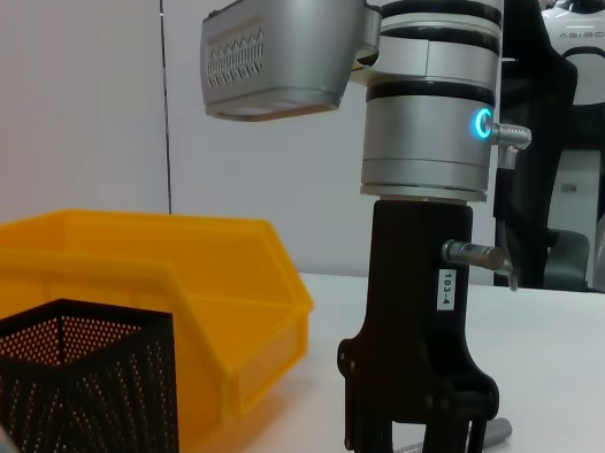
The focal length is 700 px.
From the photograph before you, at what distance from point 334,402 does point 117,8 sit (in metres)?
0.502

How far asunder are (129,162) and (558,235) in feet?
2.886

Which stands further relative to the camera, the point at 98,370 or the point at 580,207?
the point at 580,207

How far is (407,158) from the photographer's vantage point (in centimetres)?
27.8

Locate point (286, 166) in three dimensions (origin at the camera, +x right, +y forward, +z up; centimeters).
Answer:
(-1.9, 83.6, 7.2)

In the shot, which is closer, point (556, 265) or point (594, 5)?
point (556, 265)

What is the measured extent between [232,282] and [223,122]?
371 mm

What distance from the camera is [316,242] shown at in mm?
844

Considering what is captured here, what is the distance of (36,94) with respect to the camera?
651 millimetres

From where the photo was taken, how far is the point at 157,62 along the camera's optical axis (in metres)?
0.841

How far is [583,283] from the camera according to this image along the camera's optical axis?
108.2 centimetres

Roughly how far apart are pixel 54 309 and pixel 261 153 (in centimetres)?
50.7

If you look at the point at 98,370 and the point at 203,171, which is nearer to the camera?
the point at 98,370

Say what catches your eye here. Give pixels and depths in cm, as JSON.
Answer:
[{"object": "trash can", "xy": [160, 288], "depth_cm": 39.0}, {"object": "pen holder", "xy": [79, 392], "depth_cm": 27.7}]

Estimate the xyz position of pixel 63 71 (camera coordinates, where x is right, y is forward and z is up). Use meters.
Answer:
(-0.231, 0.685, 0.150)

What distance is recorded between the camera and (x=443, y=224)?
0.926ft

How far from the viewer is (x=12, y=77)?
2.042ft

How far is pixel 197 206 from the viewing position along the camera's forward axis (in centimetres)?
87.7
